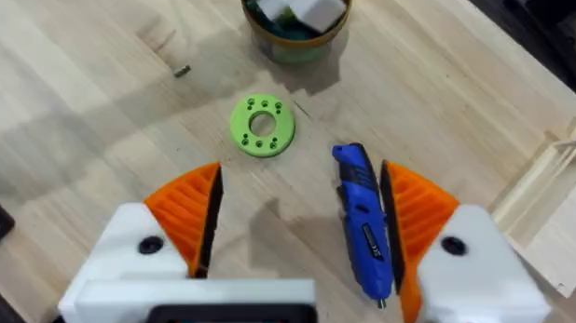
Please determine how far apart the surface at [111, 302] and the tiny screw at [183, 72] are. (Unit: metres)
0.436 m
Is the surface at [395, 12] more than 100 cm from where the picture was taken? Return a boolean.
False
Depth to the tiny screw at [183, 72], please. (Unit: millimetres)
493 mm
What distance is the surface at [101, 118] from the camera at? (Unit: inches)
19.0 in
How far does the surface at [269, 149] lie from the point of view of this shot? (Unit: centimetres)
46.3 cm
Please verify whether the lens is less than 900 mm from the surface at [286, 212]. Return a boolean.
True
